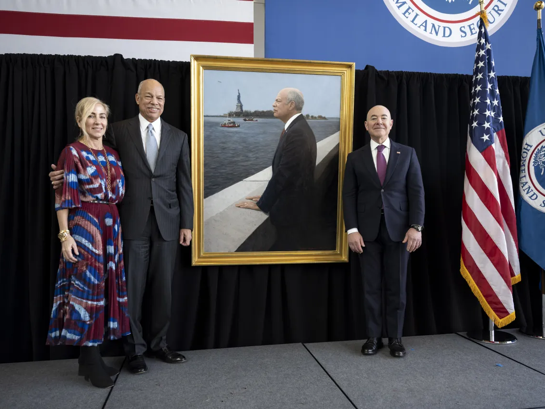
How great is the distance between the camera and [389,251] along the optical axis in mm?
2821

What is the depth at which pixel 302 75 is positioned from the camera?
3.10 meters

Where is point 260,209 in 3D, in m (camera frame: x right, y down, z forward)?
(-0.09, 0.04, 3.07)

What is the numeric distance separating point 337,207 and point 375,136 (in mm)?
614

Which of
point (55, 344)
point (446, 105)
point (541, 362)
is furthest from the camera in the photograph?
point (446, 105)

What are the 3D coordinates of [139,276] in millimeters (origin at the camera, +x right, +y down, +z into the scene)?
(-815, 441, 2554)

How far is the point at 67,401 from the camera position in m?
2.15

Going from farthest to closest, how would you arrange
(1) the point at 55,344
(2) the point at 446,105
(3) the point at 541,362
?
(2) the point at 446,105, (3) the point at 541,362, (1) the point at 55,344

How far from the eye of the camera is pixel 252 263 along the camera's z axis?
3.05 meters

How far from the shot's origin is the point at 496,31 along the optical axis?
373 centimetres

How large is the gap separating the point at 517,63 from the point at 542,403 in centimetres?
290

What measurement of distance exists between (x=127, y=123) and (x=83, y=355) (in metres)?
1.40

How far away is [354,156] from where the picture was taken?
2931 mm

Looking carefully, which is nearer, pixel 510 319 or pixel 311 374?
pixel 311 374

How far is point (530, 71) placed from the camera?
12.2ft

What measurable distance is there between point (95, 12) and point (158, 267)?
6.56 feet

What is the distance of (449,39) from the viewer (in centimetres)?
366

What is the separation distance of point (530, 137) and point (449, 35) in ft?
3.71

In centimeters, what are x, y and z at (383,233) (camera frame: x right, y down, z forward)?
(74, 20, 281)

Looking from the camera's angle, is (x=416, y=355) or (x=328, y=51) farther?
(x=328, y=51)

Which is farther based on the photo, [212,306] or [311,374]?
[212,306]

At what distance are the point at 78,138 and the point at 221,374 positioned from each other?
162 centimetres

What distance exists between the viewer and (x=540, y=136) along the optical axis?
3.21 metres
